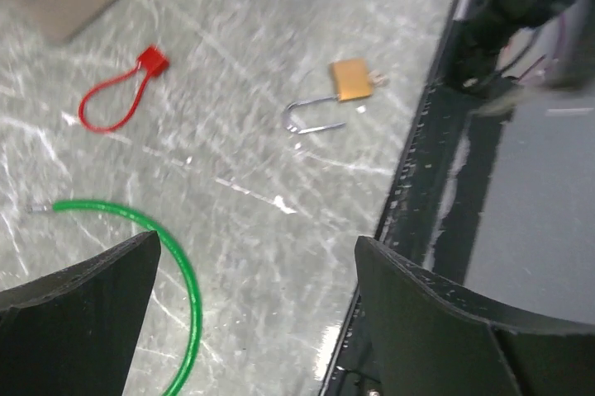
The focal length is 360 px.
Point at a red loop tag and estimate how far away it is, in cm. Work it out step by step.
Position in the image: (152, 61)
Endpoints: (83, 125), (168, 61)
Apparent size = sqrt((168 - 83)^2 + (125 - 61)^2) = 106 px
Actual size ≈ 13.9 cm
Depth = focal length * actual size / apparent size = 360 * 13.9 / 106 = 47.2 cm
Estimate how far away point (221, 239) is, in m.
0.439
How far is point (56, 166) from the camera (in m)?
0.443
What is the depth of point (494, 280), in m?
0.451
